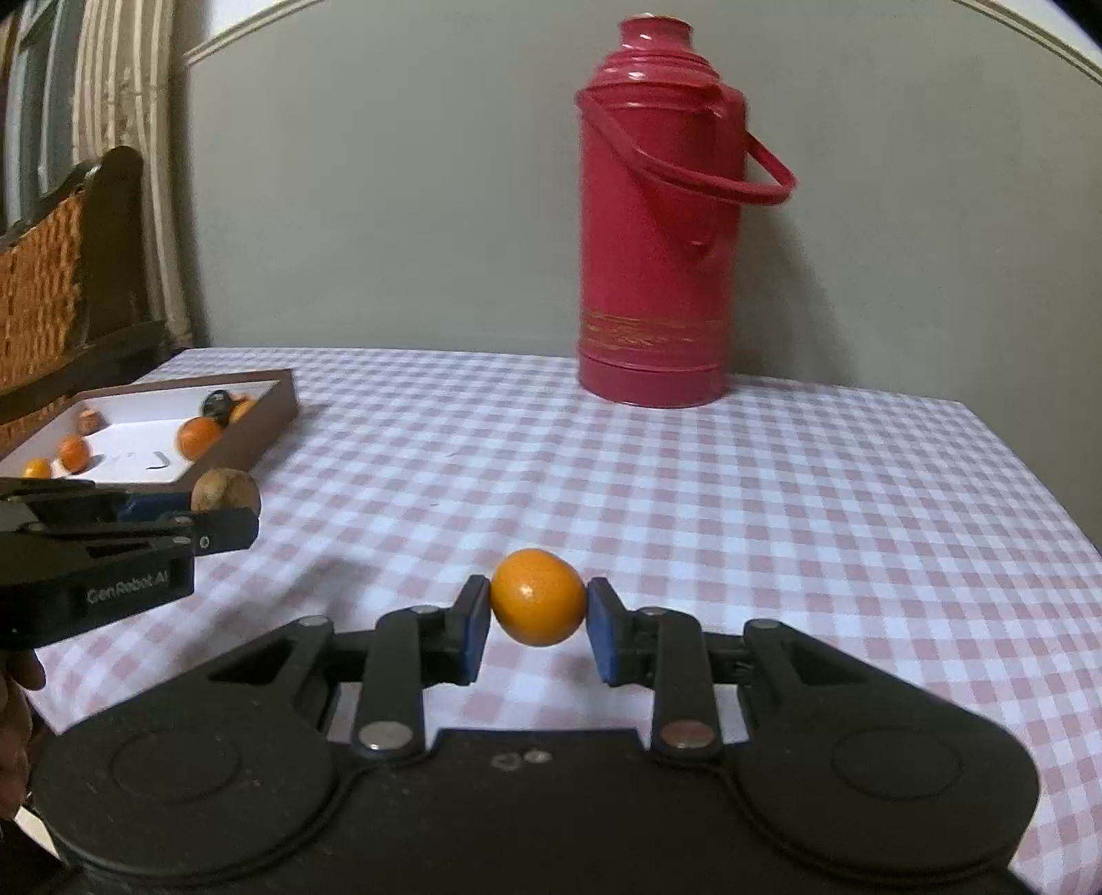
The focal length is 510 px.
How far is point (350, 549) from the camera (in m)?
0.283
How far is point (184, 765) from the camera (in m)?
0.041
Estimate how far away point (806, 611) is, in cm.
22.9
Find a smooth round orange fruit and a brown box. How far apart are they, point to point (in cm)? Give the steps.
Smooth round orange fruit: pixel (537, 595), depth ≈ 13.2 cm
Brown box: pixel (136, 451), depth ≈ 39.1 cm
Difference across the image ≈ 40.2 cm
Depth difference = 39.1 − 13.2 = 25.9 cm
Distance = √(difference across the image² + depth difference²) = √(40.2² + 25.9²) = 47.8 cm
